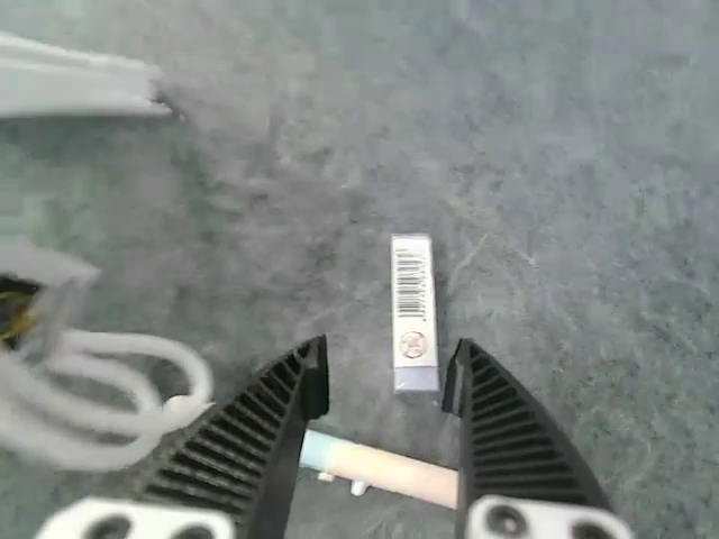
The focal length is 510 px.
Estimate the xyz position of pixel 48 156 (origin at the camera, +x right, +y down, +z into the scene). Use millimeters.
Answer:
(-149, -53, 236)

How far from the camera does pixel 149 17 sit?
26.3cm

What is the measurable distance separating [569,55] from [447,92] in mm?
64

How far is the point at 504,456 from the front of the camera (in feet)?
0.296

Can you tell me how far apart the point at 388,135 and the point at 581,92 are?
0.094m

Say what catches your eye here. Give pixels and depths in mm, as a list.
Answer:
- pale pen (382, 469): 182 mm
- small white stick (412, 316): 202 mm

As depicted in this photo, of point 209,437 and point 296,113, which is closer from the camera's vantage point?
point 209,437

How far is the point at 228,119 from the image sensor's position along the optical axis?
0.788 feet

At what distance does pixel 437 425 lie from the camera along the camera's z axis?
0.193 metres

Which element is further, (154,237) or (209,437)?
(154,237)

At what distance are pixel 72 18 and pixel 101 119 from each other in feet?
0.226

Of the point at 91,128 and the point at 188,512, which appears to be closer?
the point at 188,512

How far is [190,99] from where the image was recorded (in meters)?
0.244

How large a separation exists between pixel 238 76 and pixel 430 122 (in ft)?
0.317

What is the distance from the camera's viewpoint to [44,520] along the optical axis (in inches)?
7.32

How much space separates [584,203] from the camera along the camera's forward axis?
0.222 meters

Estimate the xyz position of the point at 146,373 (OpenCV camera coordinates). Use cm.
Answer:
(-8.9, 4.1, 20.3)

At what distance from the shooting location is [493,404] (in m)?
0.106
